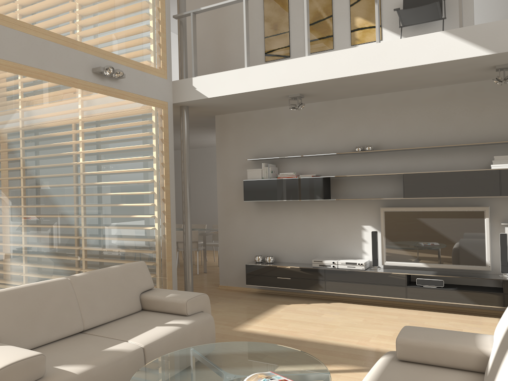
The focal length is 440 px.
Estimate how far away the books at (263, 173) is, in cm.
631.1
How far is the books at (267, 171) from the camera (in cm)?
630.8
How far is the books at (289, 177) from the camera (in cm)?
610.9
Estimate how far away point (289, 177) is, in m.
6.101
